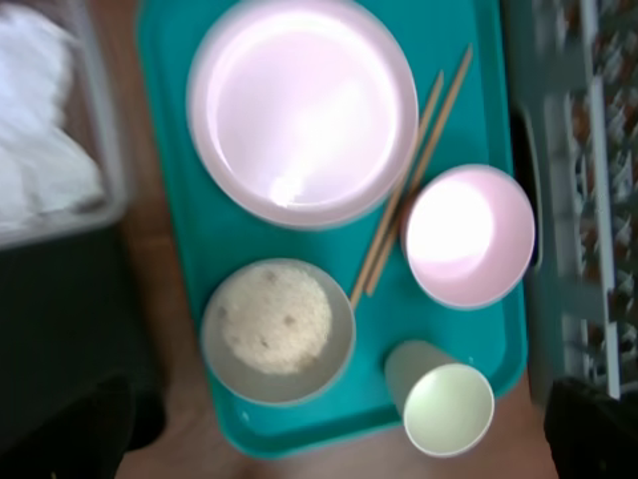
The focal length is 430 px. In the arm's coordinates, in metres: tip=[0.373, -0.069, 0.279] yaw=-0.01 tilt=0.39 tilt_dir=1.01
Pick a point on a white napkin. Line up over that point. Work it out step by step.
White napkin: pixel (4, 172)
Spot straight below the gripper: (270, 237)
Gap right in the picture ≈ -0.196 m
Gap up in the picture ≈ 0.052 m
Picture right, in the arm's axes = (cos(yaw), sin(yaw)) = (cos(-0.01), sin(-0.01)) = (1.000, -0.010)
Picture up, in the arm's axes = (-sin(yaw), cos(yaw)) = (0.010, 1.000)
Move = gap right × picture right + gap up × picture up = -0.196 × (1.000, -0.010) + 0.052 × (0.010, 1.000) = (-0.195, 0.054) m
Target = tip + move = (0.373, -0.069) + (-0.195, 0.054) = (0.178, -0.015) m
Length of the move = √((-0.195)² + 0.054²) = 0.202 m
Lined up already (within 0.02 m)? 0.202 ≥ 0.02, so no
